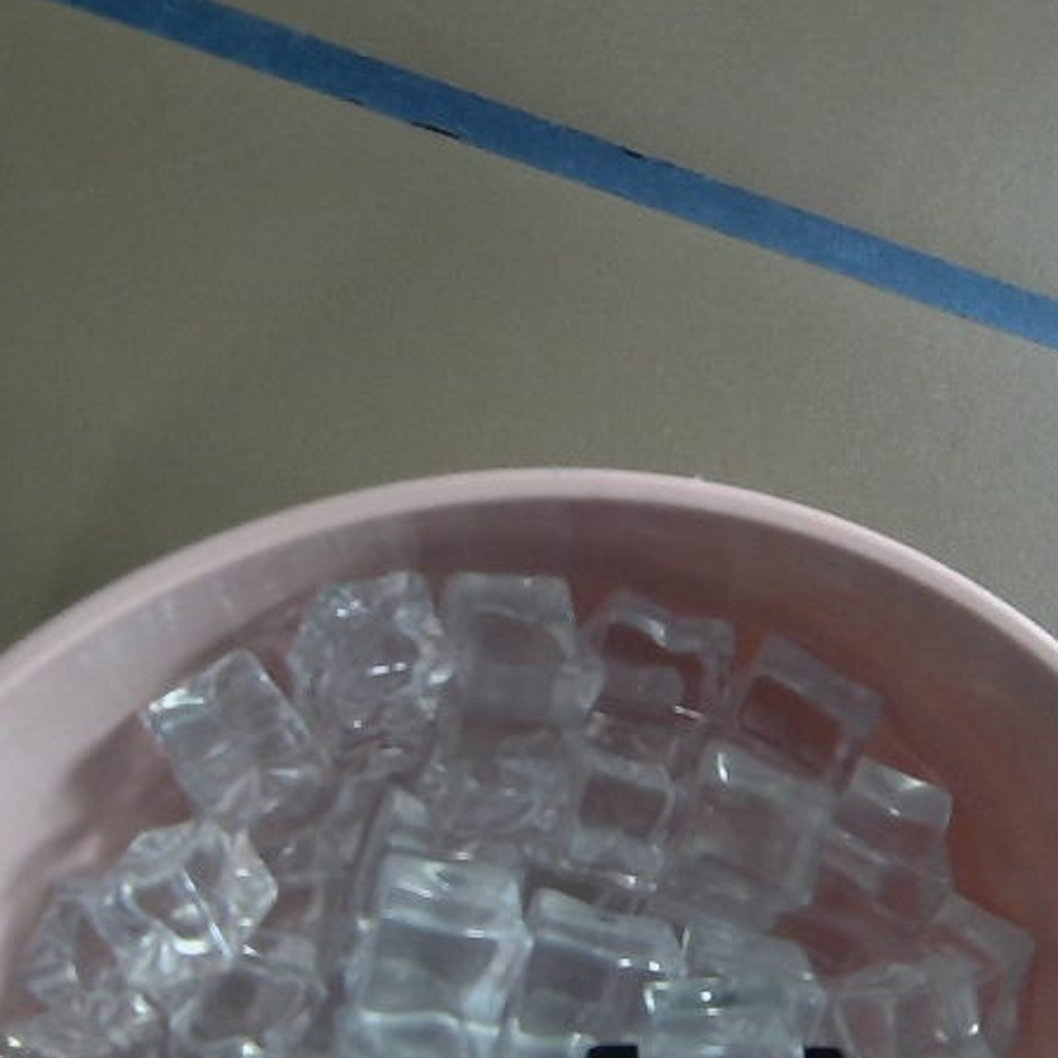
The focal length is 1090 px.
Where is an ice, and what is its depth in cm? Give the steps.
Pixel: (369, 657)
Endpoints: (294, 695), (450, 661)
Size in pixels = √((450 - 294)² + (695 - 661)²) = 160 px
Actual size ≈ 2.4 cm
Depth = focal length × actual size / size in pixels = 1090 × 2.4 / 160 = 16.4 cm
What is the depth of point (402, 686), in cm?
17.0
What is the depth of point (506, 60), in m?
0.222
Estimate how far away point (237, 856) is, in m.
0.170
